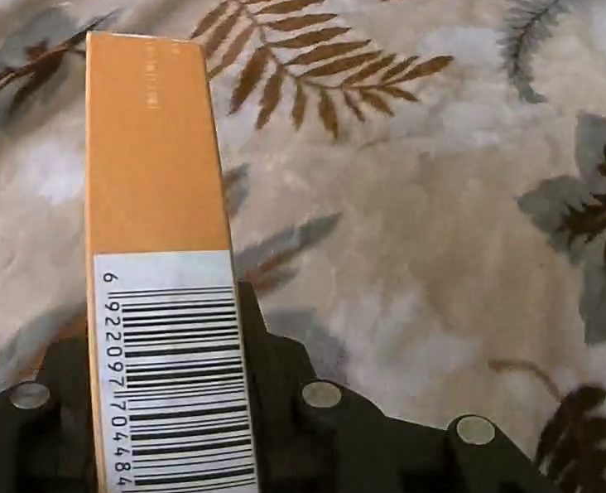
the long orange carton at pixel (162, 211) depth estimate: 81 millimeters.
